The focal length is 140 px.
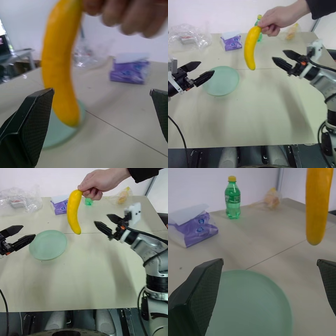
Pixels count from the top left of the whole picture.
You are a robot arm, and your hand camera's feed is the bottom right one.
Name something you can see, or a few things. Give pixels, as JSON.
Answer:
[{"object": "banana", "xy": [318, 202]}]

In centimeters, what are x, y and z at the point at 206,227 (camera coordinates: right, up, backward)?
(-14.4, 7.8, -44.6)

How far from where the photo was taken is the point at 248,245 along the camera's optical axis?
43.1 cm

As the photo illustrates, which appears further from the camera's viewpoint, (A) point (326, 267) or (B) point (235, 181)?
(B) point (235, 181)

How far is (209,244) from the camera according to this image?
1.395ft

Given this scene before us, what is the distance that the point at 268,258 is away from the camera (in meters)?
0.384

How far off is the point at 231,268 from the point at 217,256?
63 millimetres

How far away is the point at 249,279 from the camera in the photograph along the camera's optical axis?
300 mm

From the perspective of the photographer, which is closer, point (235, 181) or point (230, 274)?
point (230, 274)

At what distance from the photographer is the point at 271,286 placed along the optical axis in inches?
11.19

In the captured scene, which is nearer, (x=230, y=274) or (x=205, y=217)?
(x=230, y=274)

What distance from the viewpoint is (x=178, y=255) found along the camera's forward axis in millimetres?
380

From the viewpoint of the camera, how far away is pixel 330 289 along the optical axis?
8.2cm

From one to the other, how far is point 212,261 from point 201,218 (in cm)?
40.8

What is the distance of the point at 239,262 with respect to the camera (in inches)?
14.39

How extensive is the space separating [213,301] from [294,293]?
0.780 feet

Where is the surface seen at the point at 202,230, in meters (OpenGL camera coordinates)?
(-0.153, 0.065, -0.429)

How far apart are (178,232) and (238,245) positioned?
17.2 cm
